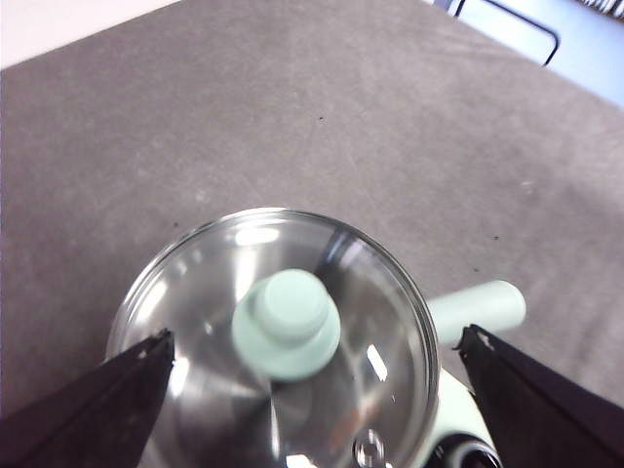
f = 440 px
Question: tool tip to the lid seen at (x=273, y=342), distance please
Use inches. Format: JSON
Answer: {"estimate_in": 2.9}

